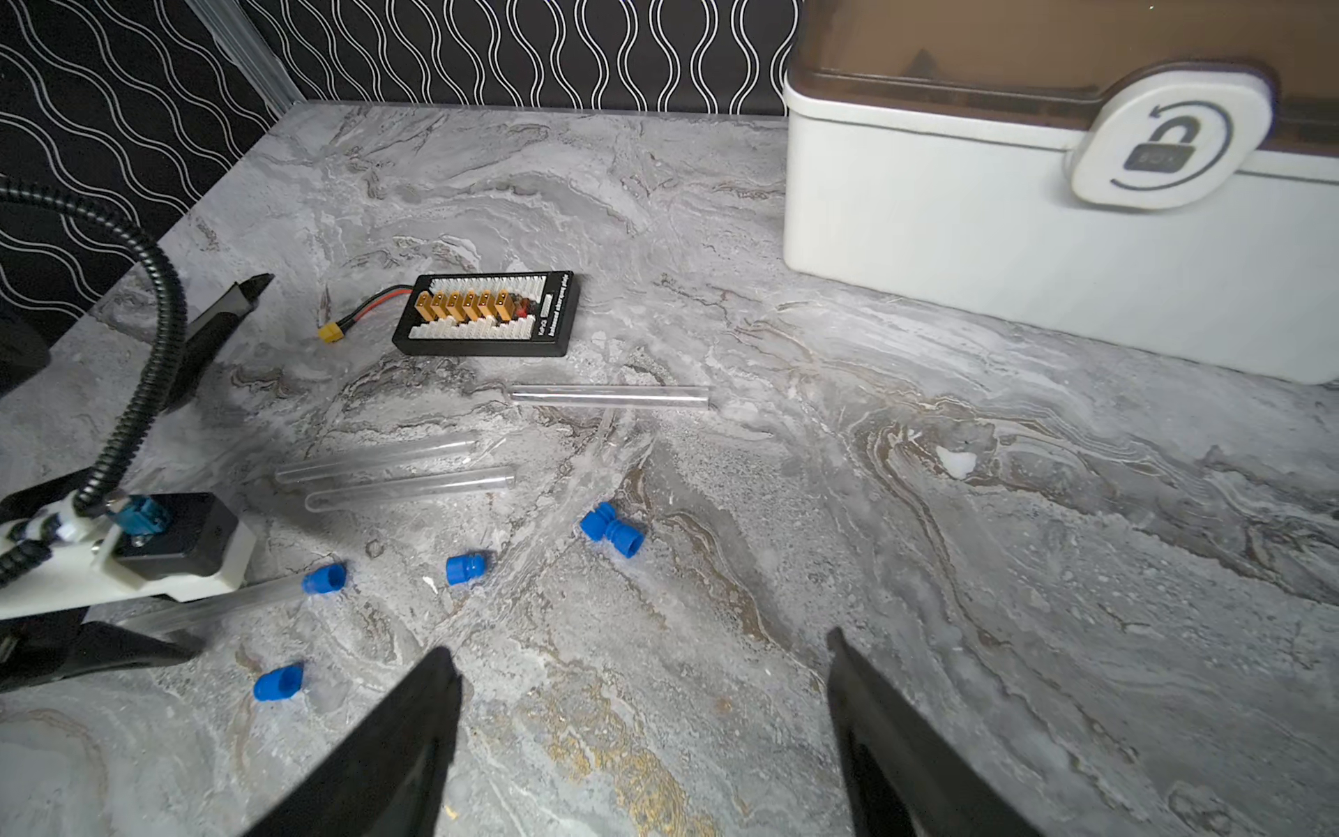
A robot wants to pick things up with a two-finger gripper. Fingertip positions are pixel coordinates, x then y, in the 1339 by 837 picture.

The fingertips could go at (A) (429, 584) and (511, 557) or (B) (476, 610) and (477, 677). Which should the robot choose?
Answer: A

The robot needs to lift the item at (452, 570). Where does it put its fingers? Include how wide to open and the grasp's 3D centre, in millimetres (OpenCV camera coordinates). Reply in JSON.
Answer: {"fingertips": [[467, 543], [473, 600]], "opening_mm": 34, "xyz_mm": [-111, 93, 291]}

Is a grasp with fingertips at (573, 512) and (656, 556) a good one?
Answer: Yes

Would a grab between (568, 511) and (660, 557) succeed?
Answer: Yes

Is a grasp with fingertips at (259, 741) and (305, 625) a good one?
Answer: Yes

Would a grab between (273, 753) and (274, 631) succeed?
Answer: Yes

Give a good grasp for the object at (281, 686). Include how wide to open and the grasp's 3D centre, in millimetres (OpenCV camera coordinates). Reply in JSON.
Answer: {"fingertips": [[267, 721], [295, 642]], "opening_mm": 39, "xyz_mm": [-218, 150, 278]}

